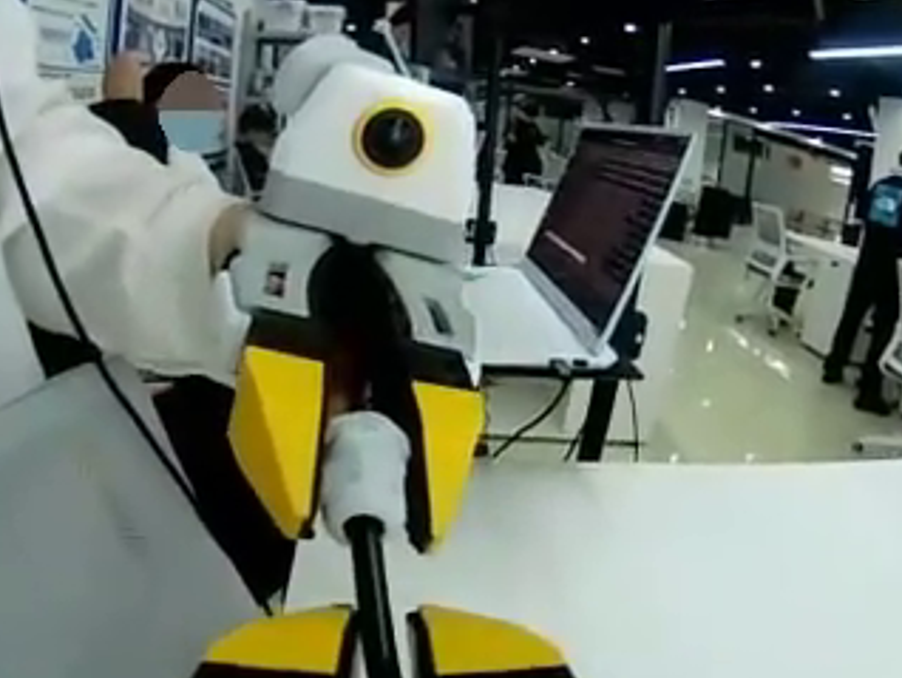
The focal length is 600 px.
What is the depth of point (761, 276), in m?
3.899
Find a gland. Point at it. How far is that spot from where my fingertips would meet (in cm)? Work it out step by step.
Where the fingertips would meet: pixel (412, 617), depth ≈ 12.5 cm
Gland: pixel (361, 472), depth ≈ 12.5 cm
Ahead = object depth - fingertip depth = 12.5 - 12.5 = 0.0 cm
Right of the fingertips ≈ -1.1 cm
Down from the fingertips ≈ -3.4 cm
Distance = √(ahead² + right² + down²) = √(0.0² + (-1.1)² + (-3.4)²) = 3.6 cm
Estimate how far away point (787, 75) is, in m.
4.382
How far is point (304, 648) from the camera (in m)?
0.090
